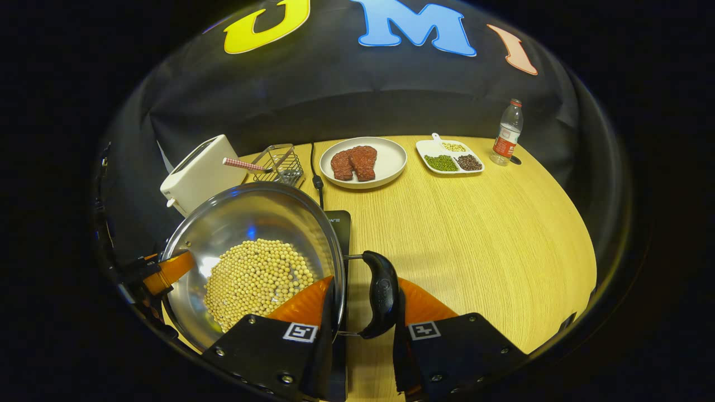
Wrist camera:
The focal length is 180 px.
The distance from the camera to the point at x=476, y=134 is 18.9 inches.
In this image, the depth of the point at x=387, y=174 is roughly 15.1 inches.
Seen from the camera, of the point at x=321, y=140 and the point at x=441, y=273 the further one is the point at x=321, y=140.
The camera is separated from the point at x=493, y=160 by 15.2 inches.
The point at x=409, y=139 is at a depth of 19.7 inches.
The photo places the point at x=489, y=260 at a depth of 8.7 inches.
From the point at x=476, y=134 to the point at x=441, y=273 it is 21.6 inches.
